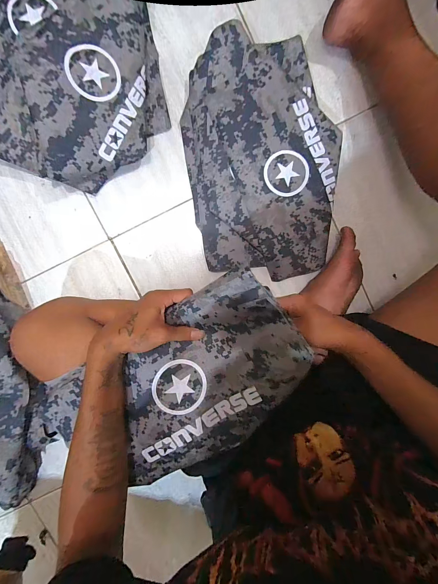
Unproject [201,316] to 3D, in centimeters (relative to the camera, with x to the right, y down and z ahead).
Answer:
(-2.5, 3.5, 37.0)

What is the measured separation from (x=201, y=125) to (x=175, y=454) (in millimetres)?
549

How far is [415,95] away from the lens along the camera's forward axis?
16.60 inches

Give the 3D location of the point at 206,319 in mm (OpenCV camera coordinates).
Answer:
(-17, 38, 373)

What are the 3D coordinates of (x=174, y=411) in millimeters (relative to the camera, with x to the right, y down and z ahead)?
(-64, 173, 383)

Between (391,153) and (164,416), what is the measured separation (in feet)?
1.964

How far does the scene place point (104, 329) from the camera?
0.352 metres

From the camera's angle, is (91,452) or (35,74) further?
(35,74)

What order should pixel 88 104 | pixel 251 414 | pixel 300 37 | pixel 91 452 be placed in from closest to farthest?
pixel 91 452, pixel 251 414, pixel 88 104, pixel 300 37

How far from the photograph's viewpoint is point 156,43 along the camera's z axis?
485 millimetres

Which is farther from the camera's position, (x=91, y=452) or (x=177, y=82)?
(x=177, y=82)

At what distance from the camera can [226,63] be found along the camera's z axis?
0.454 meters

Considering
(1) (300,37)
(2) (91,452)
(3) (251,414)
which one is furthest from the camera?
(1) (300,37)

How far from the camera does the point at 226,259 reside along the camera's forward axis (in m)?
0.496

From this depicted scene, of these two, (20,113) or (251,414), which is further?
(20,113)

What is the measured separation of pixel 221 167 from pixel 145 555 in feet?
2.577

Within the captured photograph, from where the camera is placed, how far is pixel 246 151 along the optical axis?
466 millimetres

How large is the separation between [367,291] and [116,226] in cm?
51.0

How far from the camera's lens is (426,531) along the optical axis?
20.9cm

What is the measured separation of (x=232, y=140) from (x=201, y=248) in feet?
0.645

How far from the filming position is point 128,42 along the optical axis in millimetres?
431

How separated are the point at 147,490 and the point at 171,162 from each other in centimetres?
66.5

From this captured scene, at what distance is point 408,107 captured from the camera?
1.443 feet
